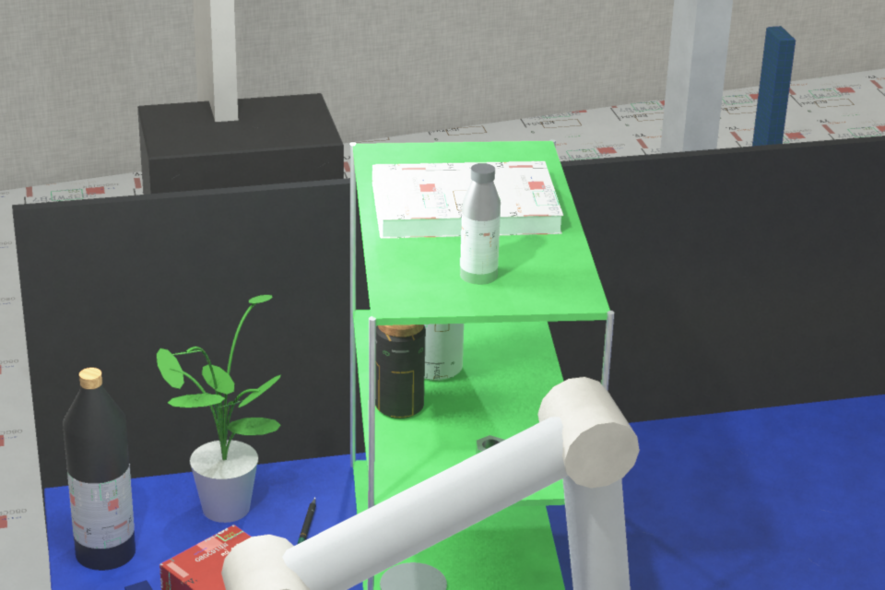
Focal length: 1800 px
Operator: Compare the depth of the jar at (x=400, y=370) and the point at (x=425, y=128). Which is farther?
Robot: That's the point at (x=425, y=128).
Operator: Give me the depth of the point at (x=530, y=459). Round it.
Robot: Roughly 2.0 m.
Operator: Could you work out the distance between the pen at (x=307, y=522) and the jar at (x=400, y=370)? Round it.
Robot: ~0.4 m
Operator: So is the pen at (x=307, y=522) further from the camera than 1.4 m, would you say? Reply YES or NO.
Robot: YES.
Operator: What depth would a depth sensor at the camera report for the bottle at (x=480, y=227)? Round it.
Robot: 2.2 m or so.
Operator: Depth ordering question: the point at (x=585, y=522) in front of the point at (x=761, y=165) relative to the camera? Reply YES or NO.
Robot: YES.
